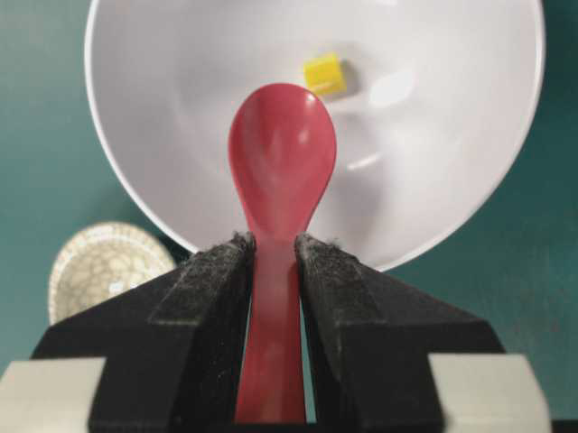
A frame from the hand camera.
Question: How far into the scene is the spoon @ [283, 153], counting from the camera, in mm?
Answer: 187

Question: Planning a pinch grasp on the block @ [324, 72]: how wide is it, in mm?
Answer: 15

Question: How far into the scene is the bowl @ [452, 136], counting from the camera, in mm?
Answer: 217

